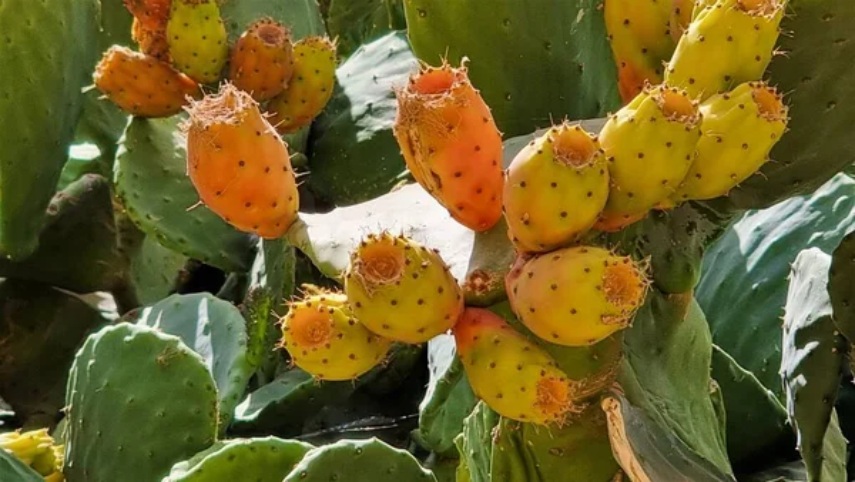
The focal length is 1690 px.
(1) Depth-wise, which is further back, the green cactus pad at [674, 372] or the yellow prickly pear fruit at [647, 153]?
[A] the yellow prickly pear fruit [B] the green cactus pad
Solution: [B]
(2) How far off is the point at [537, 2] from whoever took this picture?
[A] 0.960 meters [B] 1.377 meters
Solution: [A]
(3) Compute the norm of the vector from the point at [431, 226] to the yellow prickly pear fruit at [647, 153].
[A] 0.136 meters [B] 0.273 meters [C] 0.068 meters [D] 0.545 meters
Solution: [A]
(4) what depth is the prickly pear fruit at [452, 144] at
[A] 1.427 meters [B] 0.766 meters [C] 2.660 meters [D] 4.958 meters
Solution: [B]
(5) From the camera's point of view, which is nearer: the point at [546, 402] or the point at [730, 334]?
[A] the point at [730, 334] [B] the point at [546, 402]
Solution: [B]
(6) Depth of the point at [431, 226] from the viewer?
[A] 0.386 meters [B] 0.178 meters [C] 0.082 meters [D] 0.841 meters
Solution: [D]
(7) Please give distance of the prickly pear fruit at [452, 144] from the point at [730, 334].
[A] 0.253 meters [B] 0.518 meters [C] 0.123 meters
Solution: [B]
